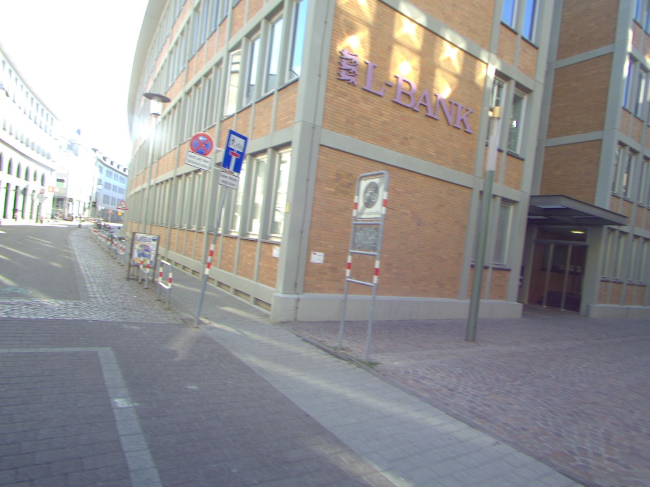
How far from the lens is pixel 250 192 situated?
9.97 meters

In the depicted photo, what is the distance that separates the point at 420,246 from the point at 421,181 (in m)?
1.50

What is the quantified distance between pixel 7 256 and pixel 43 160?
58.5 metres

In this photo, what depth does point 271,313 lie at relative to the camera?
7656mm

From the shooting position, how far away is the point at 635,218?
53.1ft

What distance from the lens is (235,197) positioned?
432 inches

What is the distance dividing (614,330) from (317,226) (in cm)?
1009

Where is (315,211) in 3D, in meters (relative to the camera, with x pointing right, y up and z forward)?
(-0.20, 0.62, 8.09)

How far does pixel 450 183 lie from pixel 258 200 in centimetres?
483

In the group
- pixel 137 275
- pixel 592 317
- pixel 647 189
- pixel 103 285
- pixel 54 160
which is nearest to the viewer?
pixel 103 285

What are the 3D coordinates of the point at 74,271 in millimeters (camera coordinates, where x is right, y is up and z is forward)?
(-6811, -730, 11035)

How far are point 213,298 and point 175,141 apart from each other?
10.4 m

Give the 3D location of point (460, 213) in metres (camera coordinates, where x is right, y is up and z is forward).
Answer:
(3.57, 0.77, 10.51)

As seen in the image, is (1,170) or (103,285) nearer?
(103,285)

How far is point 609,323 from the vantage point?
529 inches

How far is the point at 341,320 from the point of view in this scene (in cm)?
830

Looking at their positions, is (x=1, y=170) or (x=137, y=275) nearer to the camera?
(x=137, y=275)

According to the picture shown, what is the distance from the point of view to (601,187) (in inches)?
592

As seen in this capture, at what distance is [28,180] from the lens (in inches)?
2155

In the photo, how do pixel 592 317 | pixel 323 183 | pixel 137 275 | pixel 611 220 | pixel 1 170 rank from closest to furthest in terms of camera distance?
1. pixel 323 183
2. pixel 137 275
3. pixel 611 220
4. pixel 592 317
5. pixel 1 170

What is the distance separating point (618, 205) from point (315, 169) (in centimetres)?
1384

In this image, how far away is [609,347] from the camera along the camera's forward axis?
893 cm
